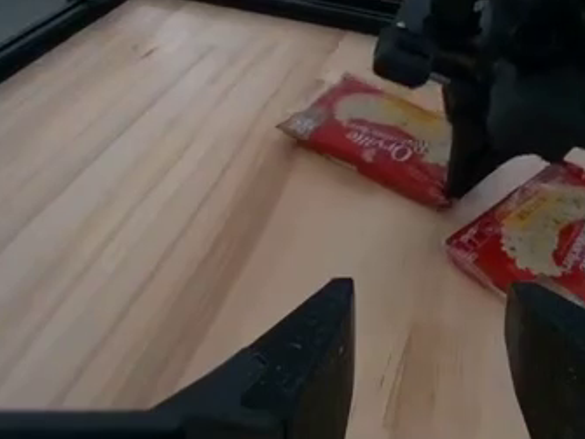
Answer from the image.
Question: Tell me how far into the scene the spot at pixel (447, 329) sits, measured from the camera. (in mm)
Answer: 339 millimeters

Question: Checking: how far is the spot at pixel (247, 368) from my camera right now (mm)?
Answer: 71 millimeters

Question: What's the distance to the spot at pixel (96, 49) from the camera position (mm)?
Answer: 591 millimeters

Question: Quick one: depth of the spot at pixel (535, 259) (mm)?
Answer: 360 millimeters

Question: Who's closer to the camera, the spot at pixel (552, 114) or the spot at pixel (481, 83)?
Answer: the spot at pixel (552, 114)

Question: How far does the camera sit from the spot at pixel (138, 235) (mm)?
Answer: 398 millimeters

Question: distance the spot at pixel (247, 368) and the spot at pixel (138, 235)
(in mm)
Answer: 340 millimeters

